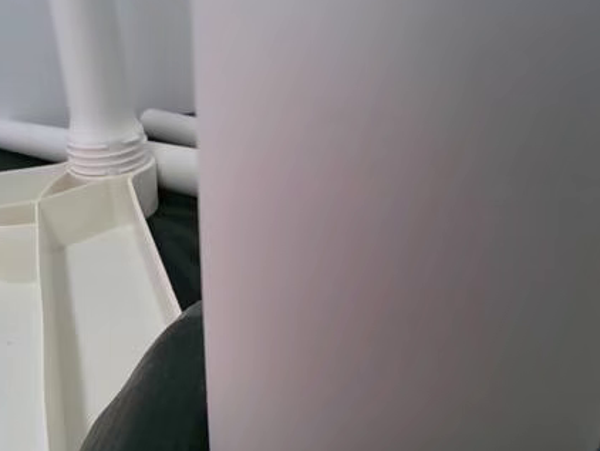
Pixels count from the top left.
Need depth of the point at (484, 216) from the camera.
=> roughly 4.5 centimetres
i need the depth for the point at (482, 67)
=> roughly 4.1 centimetres
From where this photo was taken, how far away is the point at (481, 255)?
=> roughly 4.6 centimetres
